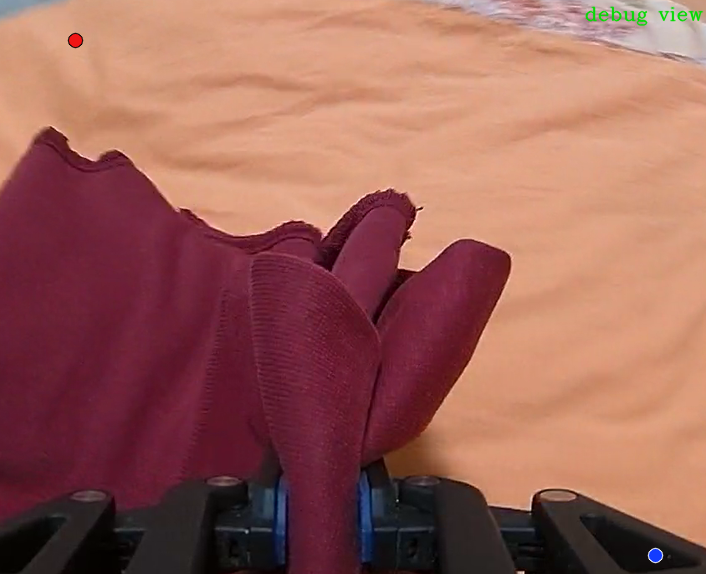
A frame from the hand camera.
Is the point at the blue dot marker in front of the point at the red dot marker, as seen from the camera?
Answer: yes
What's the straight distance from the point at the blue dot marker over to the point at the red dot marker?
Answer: 25.1 inches
